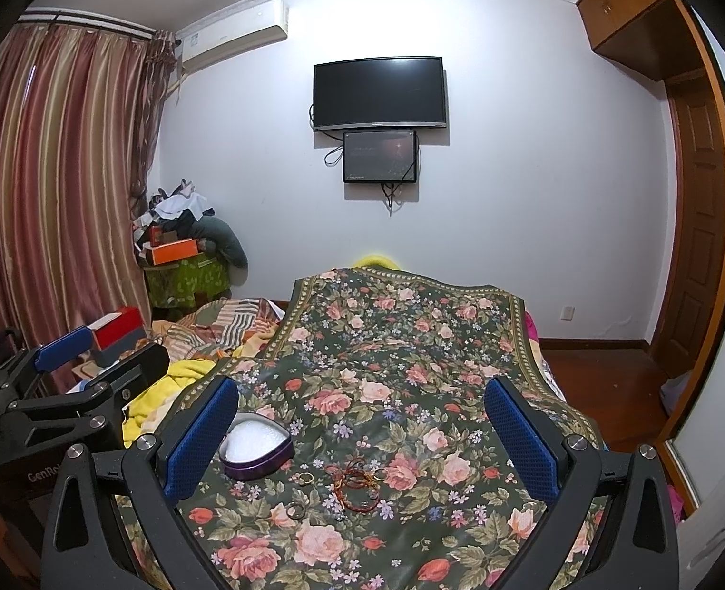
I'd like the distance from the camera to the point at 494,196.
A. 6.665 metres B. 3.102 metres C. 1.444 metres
C. 1.444 metres

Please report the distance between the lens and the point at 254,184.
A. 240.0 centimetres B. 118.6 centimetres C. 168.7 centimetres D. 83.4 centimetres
C. 168.7 centimetres

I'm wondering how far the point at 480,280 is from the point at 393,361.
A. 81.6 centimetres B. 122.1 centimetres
B. 122.1 centimetres

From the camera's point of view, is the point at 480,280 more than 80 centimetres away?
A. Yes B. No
A. Yes

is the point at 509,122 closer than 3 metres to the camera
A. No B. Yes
B. Yes

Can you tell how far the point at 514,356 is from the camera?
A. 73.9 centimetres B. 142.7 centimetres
A. 73.9 centimetres

